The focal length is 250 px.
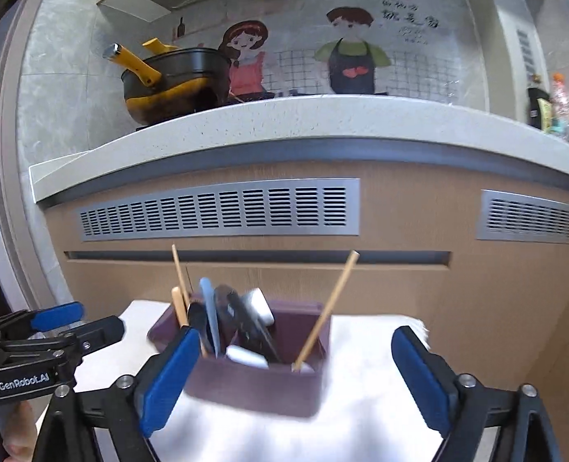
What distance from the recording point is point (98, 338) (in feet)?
0.389

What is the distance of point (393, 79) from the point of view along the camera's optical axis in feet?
2.347

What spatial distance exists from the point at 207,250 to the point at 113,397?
36.5 centimetres

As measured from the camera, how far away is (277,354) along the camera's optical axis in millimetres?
245

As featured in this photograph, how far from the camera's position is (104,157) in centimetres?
35.2

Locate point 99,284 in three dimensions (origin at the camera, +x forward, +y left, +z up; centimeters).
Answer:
(50.1, 46.7, -11.8)

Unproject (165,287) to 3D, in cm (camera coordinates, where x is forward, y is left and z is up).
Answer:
(45.1, 23.6, -10.6)

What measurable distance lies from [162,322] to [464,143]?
0.429 m

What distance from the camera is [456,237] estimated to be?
31.7 centimetres

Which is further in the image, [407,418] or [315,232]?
[315,232]

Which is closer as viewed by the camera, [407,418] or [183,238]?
[407,418]

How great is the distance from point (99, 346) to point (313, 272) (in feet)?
1.023

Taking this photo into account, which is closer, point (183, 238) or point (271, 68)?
point (183, 238)

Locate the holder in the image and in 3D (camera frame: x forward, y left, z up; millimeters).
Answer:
(255, 384), at (204, 29, -142)

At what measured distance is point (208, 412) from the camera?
23.5 cm

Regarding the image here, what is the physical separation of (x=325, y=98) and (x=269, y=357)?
0.990 feet

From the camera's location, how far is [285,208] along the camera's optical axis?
35.5 centimetres

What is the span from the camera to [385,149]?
0.302m
